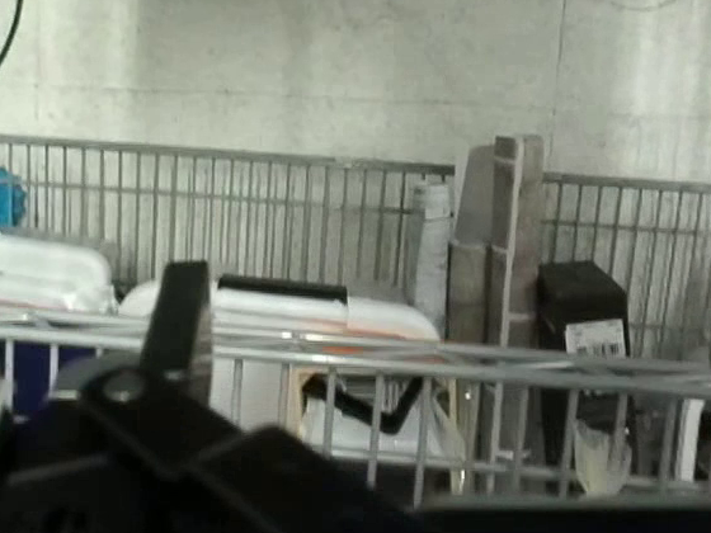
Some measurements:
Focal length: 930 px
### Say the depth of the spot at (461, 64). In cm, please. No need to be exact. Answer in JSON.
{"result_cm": 107}

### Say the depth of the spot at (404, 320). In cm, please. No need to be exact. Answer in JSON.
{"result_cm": 82}

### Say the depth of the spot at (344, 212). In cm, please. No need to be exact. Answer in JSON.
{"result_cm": 104}

